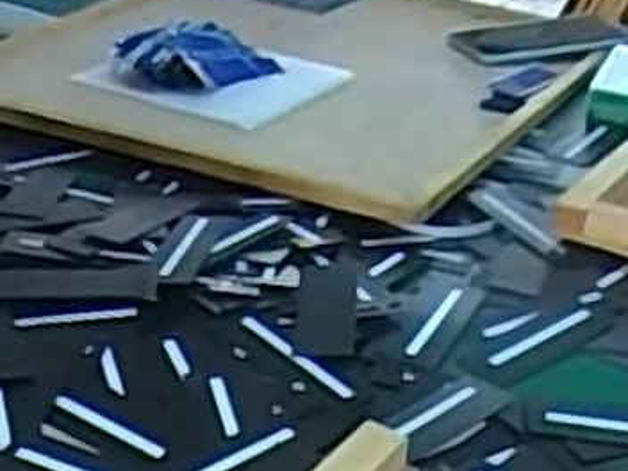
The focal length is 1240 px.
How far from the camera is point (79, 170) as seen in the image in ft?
2.662

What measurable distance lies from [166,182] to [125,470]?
31.3cm

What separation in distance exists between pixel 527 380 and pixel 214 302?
0.536ft

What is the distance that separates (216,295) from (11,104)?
32.9cm

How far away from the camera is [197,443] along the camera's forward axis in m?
0.545

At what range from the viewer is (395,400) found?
1.940 feet

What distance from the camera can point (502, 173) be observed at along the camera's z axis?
0.860 m

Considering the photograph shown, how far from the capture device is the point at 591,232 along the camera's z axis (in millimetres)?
736

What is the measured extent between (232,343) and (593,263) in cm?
23.3

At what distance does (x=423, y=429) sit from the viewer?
56.6cm

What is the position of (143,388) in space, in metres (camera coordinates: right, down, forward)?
(-0.081, 0.072, 0.584)

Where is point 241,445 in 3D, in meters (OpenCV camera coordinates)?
(-0.032, 0.091, 0.538)

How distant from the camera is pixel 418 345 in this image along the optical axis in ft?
2.111

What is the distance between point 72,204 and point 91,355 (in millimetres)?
172

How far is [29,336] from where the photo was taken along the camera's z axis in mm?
617

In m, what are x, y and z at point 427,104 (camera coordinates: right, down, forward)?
(0.086, -0.100, 0.961)

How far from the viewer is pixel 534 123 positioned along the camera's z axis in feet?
3.061
